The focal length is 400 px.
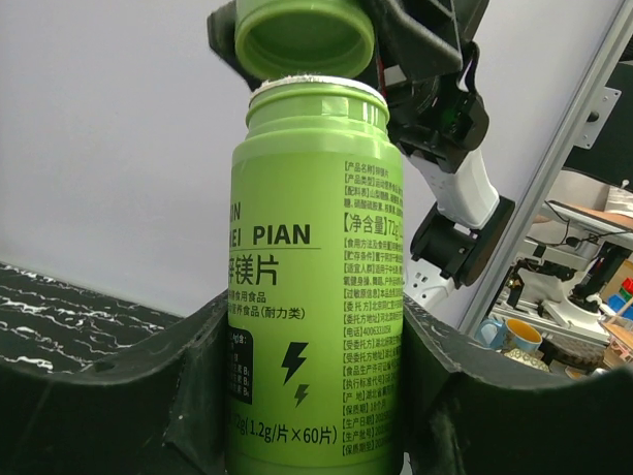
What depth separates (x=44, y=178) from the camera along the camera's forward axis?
79.7 cm

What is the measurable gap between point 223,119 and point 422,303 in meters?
0.47

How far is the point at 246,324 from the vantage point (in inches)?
3.87

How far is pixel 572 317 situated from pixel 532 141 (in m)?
0.82

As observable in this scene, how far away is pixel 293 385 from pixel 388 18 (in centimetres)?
12.3

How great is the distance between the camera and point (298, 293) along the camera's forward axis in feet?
0.31

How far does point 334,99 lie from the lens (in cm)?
10.2

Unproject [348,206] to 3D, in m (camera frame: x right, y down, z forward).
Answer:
(0.008, -0.007, 0.096)

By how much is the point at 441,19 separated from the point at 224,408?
0.17 m

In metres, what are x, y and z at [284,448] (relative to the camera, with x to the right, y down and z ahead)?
(-0.007, 0.048, 0.091)

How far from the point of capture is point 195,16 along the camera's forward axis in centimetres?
67.4

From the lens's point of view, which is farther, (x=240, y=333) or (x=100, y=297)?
(x=100, y=297)

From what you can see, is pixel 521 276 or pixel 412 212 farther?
pixel 521 276

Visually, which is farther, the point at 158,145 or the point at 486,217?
the point at 158,145

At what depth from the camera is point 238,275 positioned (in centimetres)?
10.3

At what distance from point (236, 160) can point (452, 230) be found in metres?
0.49

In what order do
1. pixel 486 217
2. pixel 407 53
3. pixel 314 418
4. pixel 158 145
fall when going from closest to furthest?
pixel 314 418, pixel 407 53, pixel 486 217, pixel 158 145

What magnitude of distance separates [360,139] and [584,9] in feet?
2.42

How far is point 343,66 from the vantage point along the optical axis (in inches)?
6.02

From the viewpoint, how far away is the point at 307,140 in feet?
0.32

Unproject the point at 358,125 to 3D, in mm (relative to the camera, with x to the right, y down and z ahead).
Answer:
(11, -28, 102)

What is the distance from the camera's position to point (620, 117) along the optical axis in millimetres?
756

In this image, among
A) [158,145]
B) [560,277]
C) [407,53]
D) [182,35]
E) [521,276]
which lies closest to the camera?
[407,53]
